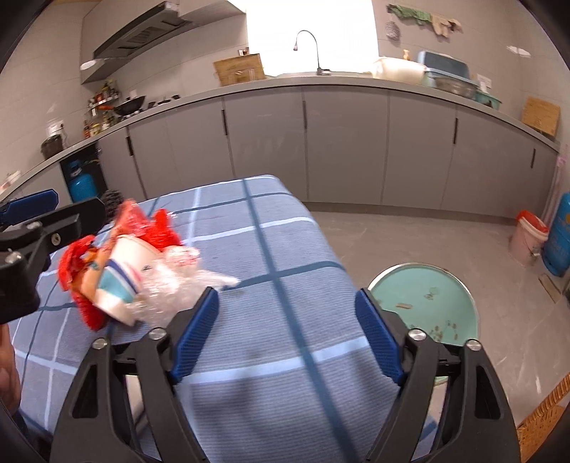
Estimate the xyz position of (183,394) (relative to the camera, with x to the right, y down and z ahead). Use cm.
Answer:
(-8.2, 12.9, 12.8)

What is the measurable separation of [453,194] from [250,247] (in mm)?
1298

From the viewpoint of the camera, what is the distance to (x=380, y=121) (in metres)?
0.904

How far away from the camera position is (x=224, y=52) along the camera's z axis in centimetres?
121.8

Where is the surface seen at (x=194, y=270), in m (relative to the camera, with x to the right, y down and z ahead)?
(-0.087, 0.035, 0.196)

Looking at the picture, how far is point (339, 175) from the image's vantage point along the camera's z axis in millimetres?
1123

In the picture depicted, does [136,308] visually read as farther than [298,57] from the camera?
No

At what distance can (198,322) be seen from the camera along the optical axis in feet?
0.276

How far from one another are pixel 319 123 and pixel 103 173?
1807 millimetres

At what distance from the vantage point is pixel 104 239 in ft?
1.077

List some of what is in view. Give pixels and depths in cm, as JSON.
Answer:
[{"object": "teal basin", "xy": [423, 299], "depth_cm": 37.0}]

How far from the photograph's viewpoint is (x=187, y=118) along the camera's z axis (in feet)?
3.467

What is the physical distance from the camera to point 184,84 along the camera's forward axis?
139.4 centimetres

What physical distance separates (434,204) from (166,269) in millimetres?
1366

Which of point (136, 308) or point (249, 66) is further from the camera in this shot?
point (249, 66)

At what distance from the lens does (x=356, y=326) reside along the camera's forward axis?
175 mm

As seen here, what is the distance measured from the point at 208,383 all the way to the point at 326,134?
1099 millimetres

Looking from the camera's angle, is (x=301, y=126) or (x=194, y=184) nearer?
(x=301, y=126)
